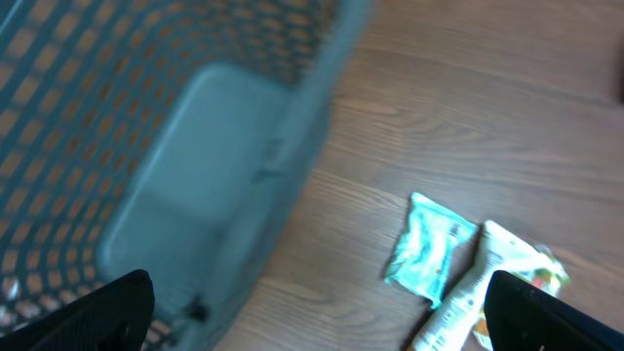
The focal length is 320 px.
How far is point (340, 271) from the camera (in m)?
0.434
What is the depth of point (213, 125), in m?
0.477
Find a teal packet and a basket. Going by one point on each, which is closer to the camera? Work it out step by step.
Teal packet: at (439, 229), depth ≈ 39.9 cm
Basket: at (166, 94), depth ≈ 45.3 cm
Depths: 39.9 < 45.3
Answer: teal packet
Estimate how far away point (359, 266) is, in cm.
43.2
